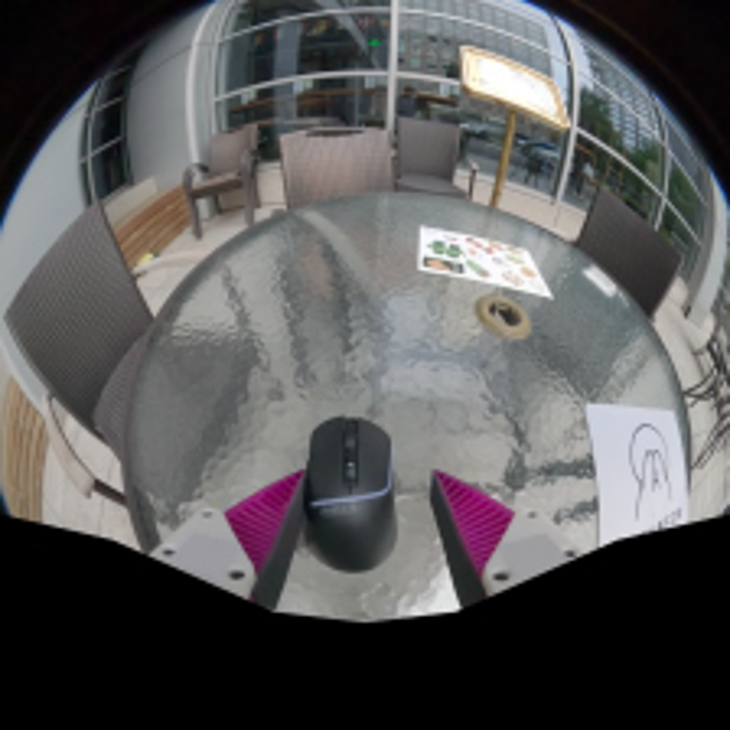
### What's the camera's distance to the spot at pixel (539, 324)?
In this image, the depth of the spot at pixel (539, 324) is roughly 12.3 in.

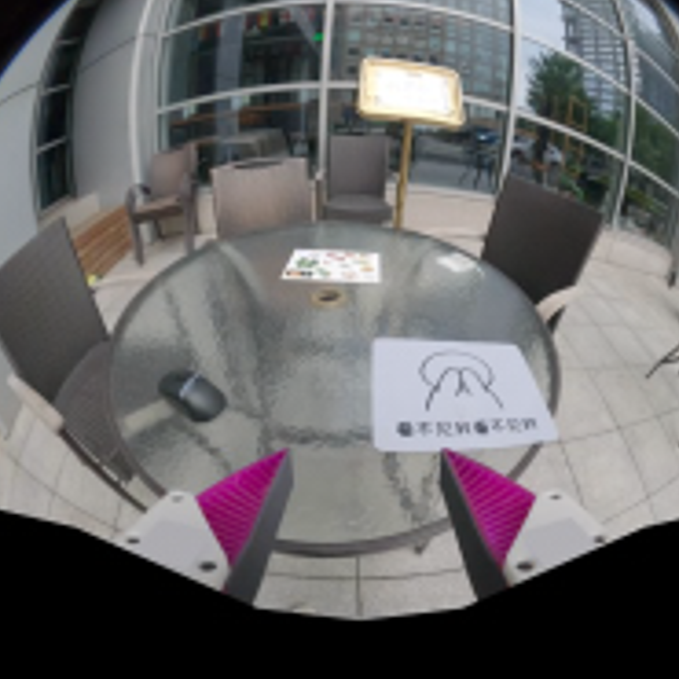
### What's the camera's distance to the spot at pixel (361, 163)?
In this image, the depth of the spot at pixel (361, 163) is roughly 94.7 in.

